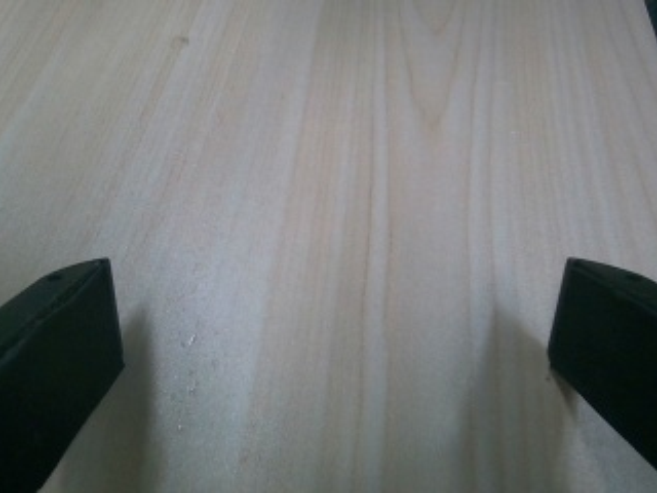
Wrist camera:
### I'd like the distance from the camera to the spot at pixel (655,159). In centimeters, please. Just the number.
13.0

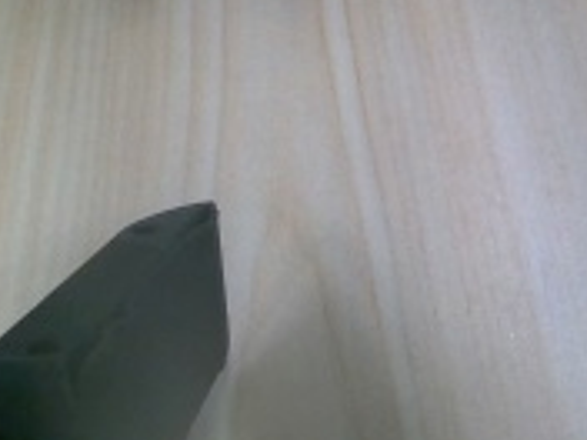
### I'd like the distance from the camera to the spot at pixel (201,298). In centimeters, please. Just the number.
8.6

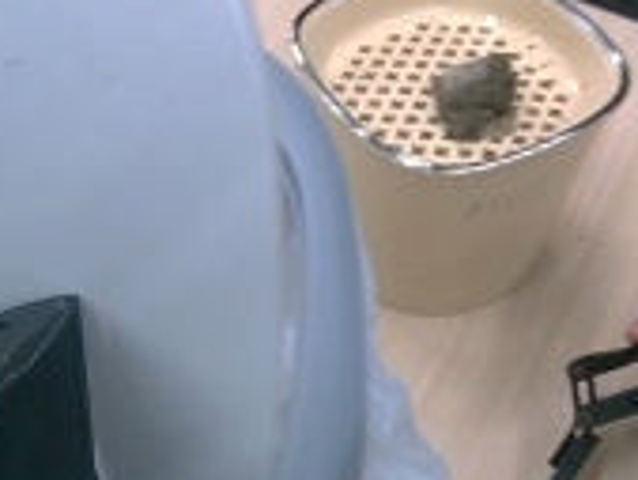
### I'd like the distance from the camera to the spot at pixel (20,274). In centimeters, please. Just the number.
9.3

